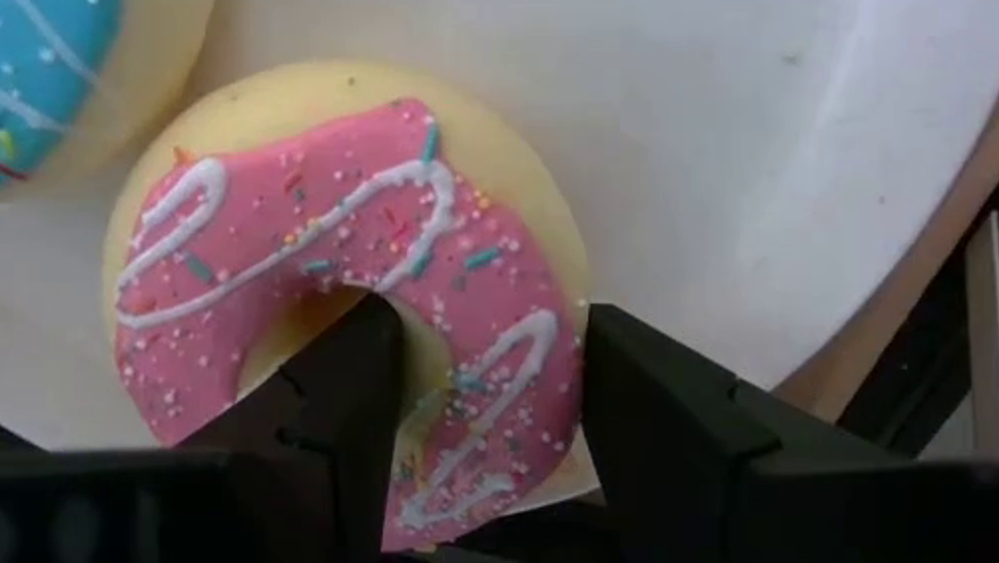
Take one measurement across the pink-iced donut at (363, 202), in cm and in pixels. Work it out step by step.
Actual span ~ 7.3 cm
Edge pixels: (131, 184), (578, 395)
Span in pixels = sqrt((578 - 131)**2 + (395 - 184)**2) = 494 px
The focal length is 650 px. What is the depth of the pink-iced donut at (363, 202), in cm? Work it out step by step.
Depth = focal length * actual span / span in pixels = 650 * 7.3 / 494 = 9.6 cm
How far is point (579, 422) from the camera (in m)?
0.10
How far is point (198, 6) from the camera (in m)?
0.09
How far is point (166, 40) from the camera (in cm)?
9.1
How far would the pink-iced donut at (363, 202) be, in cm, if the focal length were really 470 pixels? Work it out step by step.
Depth = focal length * actual span / span in pixels = 470 * 7.3 / 494 = 6.9 cm
